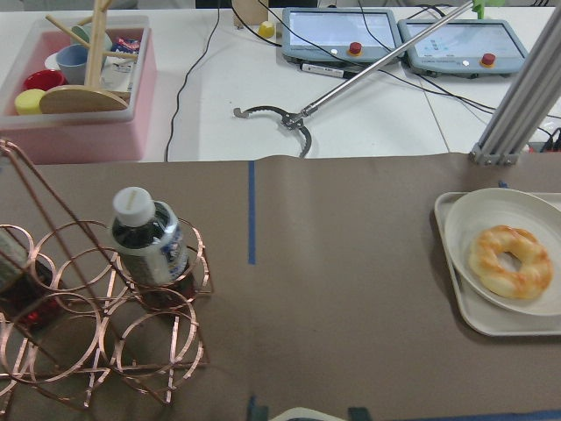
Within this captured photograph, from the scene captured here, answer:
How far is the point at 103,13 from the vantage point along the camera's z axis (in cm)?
78.0

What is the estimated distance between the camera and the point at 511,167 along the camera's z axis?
664mm

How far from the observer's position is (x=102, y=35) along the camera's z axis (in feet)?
2.521

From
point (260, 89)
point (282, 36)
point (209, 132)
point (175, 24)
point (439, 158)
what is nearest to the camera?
point (439, 158)

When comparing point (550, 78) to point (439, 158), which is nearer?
point (550, 78)

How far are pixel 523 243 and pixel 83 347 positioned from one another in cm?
56.9

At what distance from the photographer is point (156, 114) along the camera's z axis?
88.3cm

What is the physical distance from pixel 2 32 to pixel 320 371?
1183mm

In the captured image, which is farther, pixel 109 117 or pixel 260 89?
pixel 260 89

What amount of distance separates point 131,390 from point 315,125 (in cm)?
61.8

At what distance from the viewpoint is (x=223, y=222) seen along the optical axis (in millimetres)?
591

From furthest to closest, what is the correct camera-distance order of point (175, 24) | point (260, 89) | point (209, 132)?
1. point (175, 24)
2. point (260, 89)
3. point (209, 132)

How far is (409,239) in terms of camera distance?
57.9 cm

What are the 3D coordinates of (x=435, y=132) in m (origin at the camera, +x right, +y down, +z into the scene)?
(0.328, -0.170, 0.868)

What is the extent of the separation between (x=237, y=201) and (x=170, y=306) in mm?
198

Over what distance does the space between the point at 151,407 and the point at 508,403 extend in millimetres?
395

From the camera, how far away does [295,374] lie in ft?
1.531

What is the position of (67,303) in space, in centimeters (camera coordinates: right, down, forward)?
(-26.4, 11.3, 50.4)

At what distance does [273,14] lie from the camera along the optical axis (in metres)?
1.111

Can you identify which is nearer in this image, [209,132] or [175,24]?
[209,132]

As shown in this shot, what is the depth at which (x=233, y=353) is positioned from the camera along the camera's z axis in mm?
480

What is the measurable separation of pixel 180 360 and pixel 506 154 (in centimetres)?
57.1

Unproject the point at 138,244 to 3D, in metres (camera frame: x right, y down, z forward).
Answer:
(-0.123, 0.027, 0.355)
